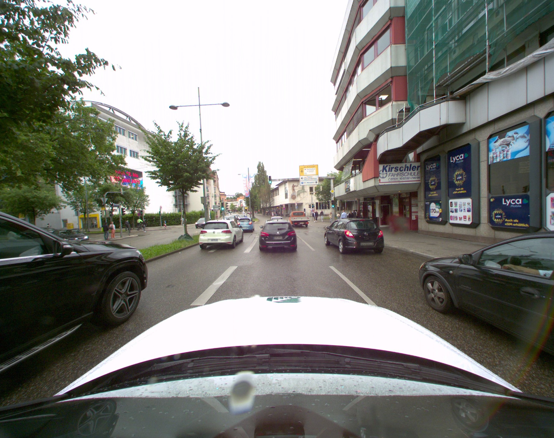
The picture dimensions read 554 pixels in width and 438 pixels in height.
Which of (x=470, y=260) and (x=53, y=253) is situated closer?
(x=53, y=253)

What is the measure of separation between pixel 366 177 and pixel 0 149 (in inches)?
612

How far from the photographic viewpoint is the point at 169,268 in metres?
6.45

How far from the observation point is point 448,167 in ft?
34.4

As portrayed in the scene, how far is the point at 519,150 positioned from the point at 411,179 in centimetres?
582

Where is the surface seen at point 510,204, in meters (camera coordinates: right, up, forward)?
(8.41, 0.47, 7.59)

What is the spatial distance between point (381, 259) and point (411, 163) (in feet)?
28.5

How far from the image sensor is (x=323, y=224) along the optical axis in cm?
2769

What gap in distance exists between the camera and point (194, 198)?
73.8 meters

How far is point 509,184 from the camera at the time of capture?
7.75m

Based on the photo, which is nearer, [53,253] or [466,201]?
[53,253]

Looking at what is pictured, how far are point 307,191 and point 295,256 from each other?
49.0 m

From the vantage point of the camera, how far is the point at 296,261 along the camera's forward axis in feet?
24.0

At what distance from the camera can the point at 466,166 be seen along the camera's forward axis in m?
9.44

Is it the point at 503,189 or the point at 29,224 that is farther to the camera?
the point at 503,189

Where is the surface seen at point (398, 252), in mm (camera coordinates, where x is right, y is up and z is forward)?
(4796, -1400, 8439)

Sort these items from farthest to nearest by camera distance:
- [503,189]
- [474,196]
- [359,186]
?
[359,186] > [474,196] > [503,189]

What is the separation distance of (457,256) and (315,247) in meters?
7.50

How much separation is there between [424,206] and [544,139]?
6.61 metres

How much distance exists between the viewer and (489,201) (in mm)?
8390

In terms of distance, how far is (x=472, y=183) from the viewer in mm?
9129

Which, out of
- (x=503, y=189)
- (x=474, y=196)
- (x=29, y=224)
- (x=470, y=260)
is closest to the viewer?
(x=29, y=224)

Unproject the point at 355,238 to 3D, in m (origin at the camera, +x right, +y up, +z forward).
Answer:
(2.88, -0.81, 8.03)
